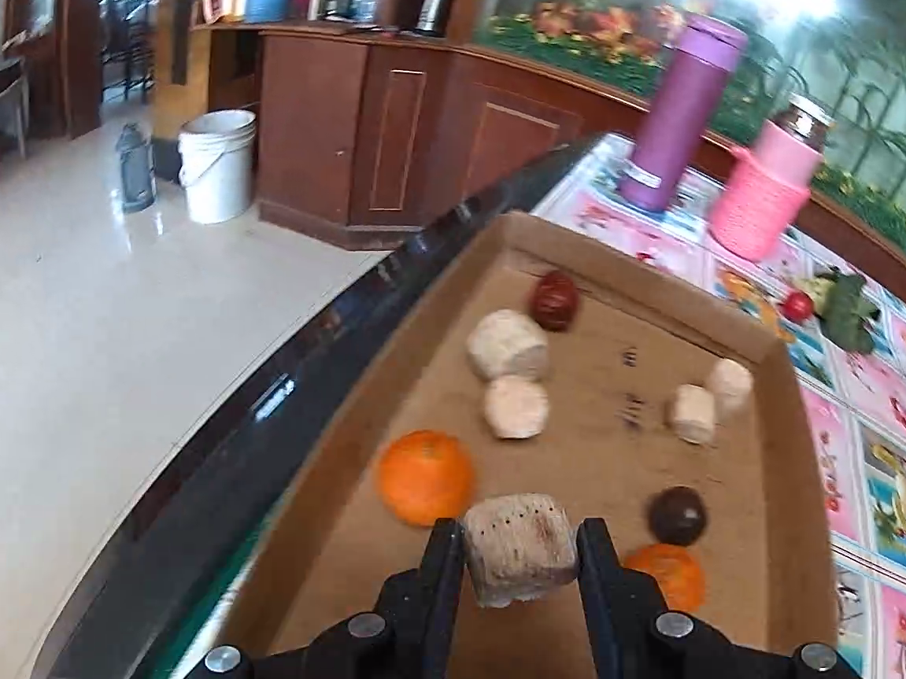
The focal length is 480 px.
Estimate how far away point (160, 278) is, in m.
1.208
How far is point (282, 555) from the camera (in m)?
0.133
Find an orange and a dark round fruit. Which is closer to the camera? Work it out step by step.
Orange: pixel (424, 481), depth ≈ 16.3 cm
Dark round fruit: pixel (678, 513), depth ≈ 19.0 cm
Comparison: 16.3 < 19.0
Closer: orange
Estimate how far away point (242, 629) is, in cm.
11.3
